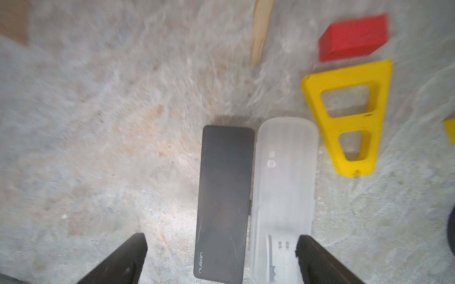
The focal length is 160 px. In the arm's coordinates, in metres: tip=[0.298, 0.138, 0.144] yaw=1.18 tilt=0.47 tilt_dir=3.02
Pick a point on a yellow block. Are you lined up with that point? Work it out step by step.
Yellow block: pixel (349, 118)
Going straight down, the gripper lands at: (233, 191)
Error right in the picture ≈ 0.142 m
Error up in the picture ≈ 0.089 m
Picture right, in the arm's axes = (cos(yaw), sin(yaw)) = (cos(1.18), sin(1.18)) = (0.381, 0.925)
Picture up, in the arm's axes = (-sin(yaw), cos(yaw)) = (-0.925, 0.381)
Move = error right * picture right + error up * picture up = 0.142 * (0.381, 0.925) + 0.089 * (-0.925, 0.381) = (-0.028, 0.165) m
Target = tip + move = (0.298, 0.138) + (-0.028, 0.165) = (0.270, 0.303) m
Distance to move = sqrt((-0.028)^2 + 0.165^2) = 0.167 m
Lined up (within 0.02 m)? 0.167 >= 0.02, so no
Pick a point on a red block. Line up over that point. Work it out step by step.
Red block: pixel (352, 36)
Going straight down, the gripper lands at: (233, 191)
Error right in the picture ≈ 0.135 m
Error up in the picture ≈ 0.173 m
Picture right, in the arm's axes = (cos(yaw), sin(yaw)) = (cos(1.18), sin(1.18)) = (0.381, 0.925)
Picture up, in the arm's axes = (-sin(yaw), cos(yaw)) = (-0.925, 0.381)
Move = error right * picture right + error up * picture up = 0.135 * (0.381, 0.925) + 0.173 * (-0.925, 0.381) = (-0.109, 0.191) m
Target = tip + move = (0.298, 0.138) + (-0.109, 0.191) = (0.189, 0.329) m
Distance to move = sqrt((-0.109)^2 + 0.191^2) = 0.220 m
Already lined up (within 0.02 m)? 0.220 >= 0.02, so no
